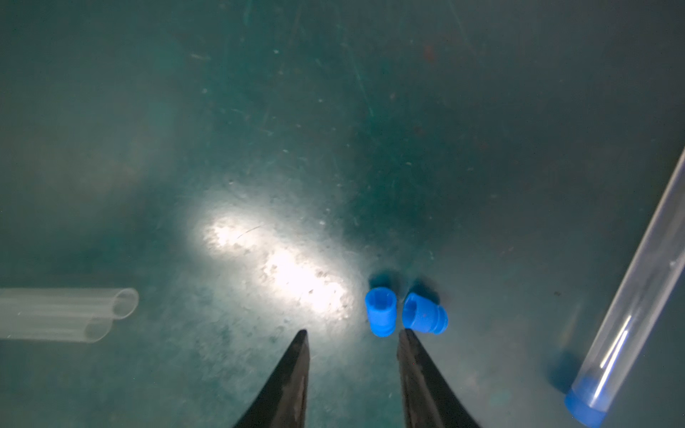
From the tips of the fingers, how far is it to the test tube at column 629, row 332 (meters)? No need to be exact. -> About 0.15 m.
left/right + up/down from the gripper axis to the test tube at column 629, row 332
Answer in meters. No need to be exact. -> 0.14 m to the right, 0.02 m down.
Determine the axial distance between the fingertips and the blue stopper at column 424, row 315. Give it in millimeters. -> About 23 mm.
